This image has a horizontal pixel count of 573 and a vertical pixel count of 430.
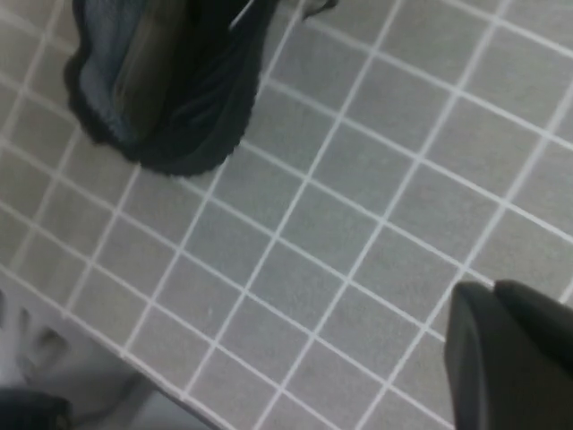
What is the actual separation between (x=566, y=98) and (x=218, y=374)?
243 mm

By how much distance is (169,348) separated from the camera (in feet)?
1.105

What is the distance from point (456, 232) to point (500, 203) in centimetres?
2.6

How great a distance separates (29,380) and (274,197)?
211 millimetres

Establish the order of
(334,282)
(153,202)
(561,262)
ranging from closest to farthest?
(561,262) → (334,282) → (153,202)

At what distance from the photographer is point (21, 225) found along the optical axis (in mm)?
358

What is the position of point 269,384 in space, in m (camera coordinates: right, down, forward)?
(-0.005, 0.097, 0.321)

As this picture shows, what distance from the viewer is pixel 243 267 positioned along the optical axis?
31.9cm

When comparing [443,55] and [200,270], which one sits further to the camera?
[200,270]

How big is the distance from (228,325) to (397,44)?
0.186 meters

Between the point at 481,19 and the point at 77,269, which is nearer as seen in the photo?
the point at 481,19

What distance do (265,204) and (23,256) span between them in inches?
6.72

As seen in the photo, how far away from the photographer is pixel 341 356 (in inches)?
12.12

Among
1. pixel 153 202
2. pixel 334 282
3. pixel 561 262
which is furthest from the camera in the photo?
pixel 153 202

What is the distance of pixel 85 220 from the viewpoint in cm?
34.4

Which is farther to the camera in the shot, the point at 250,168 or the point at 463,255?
the point at 250,168

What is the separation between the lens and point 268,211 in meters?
0.312

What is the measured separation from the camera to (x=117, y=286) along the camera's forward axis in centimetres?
34.3

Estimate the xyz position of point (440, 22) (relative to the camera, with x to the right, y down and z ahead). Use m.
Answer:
(0.083, -0.102, 0.280)

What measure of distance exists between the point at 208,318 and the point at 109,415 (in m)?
0.096

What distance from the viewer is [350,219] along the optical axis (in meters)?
0.300

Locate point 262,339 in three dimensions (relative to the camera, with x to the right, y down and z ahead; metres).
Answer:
(-0.010, 0.070, 0.320)

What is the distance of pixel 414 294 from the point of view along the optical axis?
0.963ft
